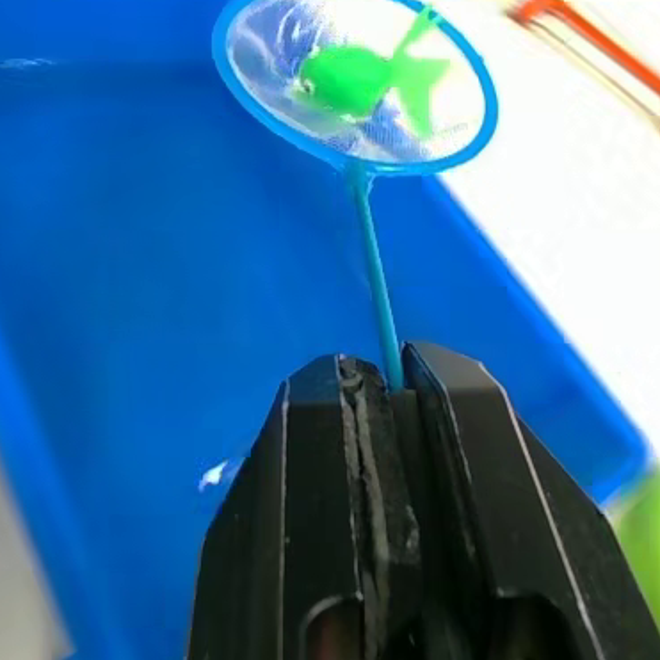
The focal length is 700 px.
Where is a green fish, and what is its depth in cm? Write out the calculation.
Location: (346, 79)
Edges: (330, 48), (442, 76)
Size in pixels = sqrt((442 - 330)^2 + (76 - 48)^2) = 115 px
Physical size ≈ 3.1 cm
Distance from the camera = focal length * physical size / size in pixels = 700 * 3.1 / 115 = 18.9 cm
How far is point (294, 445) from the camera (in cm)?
6.7
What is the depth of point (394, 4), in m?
0.19
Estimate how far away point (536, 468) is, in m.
0.07
